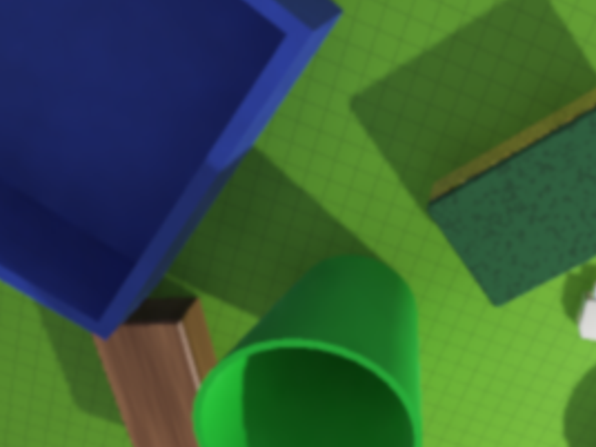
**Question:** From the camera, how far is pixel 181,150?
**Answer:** Approx. 13.8 in

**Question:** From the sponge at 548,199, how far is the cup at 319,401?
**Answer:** Approx. 5.6 in

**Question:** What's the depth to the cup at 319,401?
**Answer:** Approx. 13.6 in

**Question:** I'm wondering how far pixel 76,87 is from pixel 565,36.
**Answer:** Approx. 7.9 in

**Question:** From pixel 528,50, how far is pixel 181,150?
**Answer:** Approx. 6.1 in

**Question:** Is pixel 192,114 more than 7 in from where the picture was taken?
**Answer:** Yes

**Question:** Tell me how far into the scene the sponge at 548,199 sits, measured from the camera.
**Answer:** Approx. 11.2 in

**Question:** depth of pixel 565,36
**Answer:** Approx. 11.3 in

